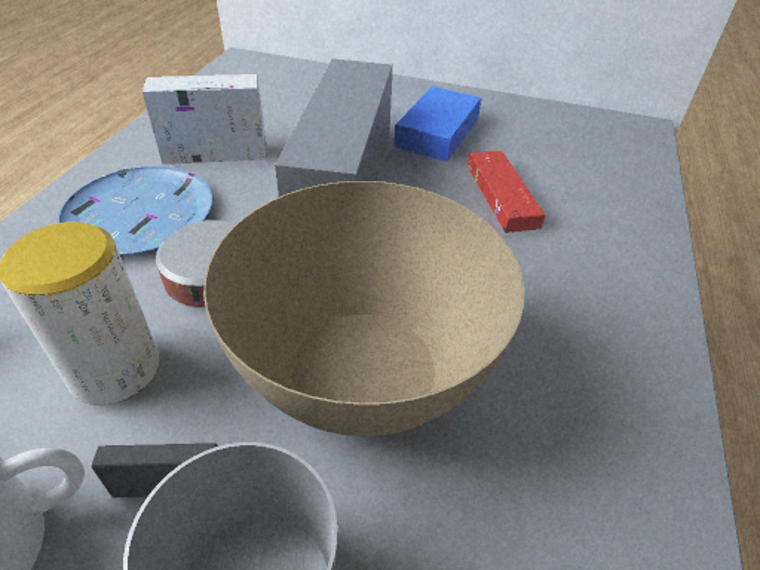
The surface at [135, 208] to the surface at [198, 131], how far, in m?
0.112 m

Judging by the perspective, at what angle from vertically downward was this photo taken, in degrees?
45°

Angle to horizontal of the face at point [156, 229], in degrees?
0°

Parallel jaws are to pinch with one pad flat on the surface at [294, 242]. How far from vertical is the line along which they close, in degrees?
71°

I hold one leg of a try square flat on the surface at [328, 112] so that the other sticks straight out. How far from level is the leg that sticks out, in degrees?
90°

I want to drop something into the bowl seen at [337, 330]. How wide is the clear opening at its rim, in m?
0.200 m

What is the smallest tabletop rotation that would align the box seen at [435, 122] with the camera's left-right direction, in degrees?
65°

